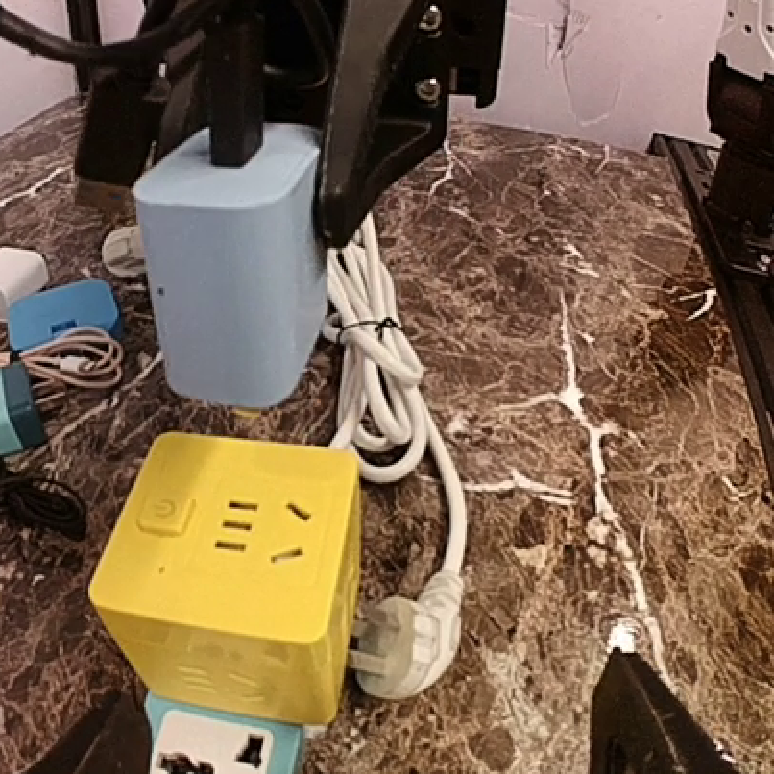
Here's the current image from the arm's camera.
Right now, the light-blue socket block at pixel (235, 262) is 0.074 metres from the gripper tips.
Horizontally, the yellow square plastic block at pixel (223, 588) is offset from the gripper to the left.
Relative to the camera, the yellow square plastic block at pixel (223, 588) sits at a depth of 0.147 metres.
